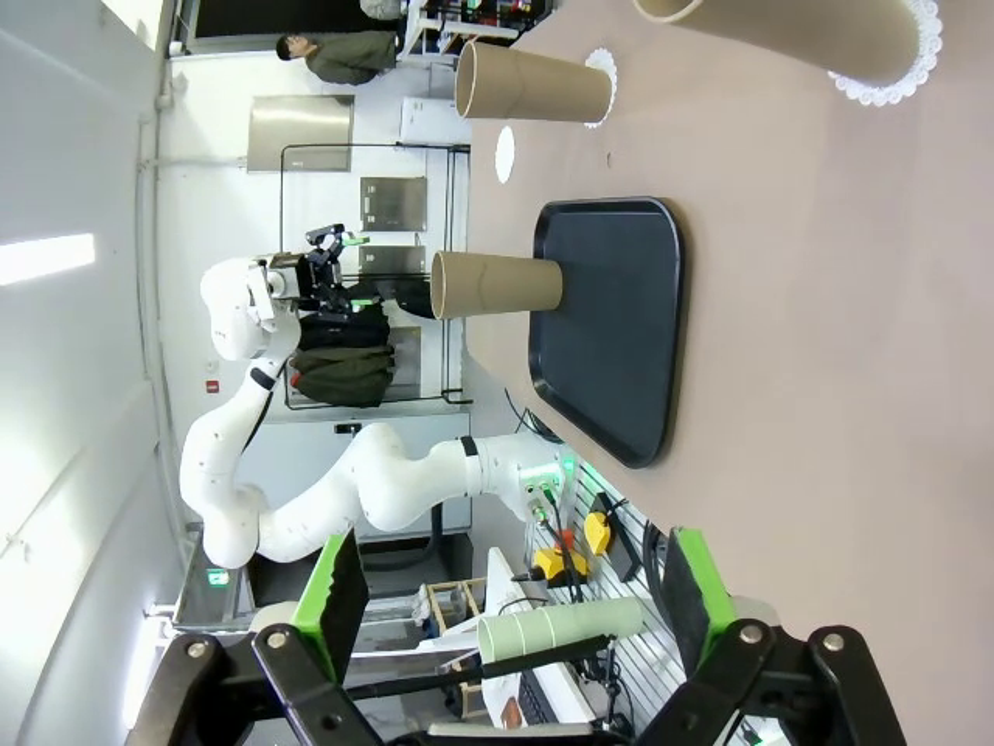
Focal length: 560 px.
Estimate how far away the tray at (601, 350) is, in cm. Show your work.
Actual size ~ 26.5 cm
Edge pixels: (599, 443), (612, 199)
Size in pixels = sqrt((612 - 599)**2 + (443 - 199)**2) = 244 px
Distance from the camera = focal length * actual size / size in pixels = 560 * 26.5 / 244 = 60.8 cm
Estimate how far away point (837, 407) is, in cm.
31.6
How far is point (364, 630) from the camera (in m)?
3.444
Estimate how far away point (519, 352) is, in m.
0.879
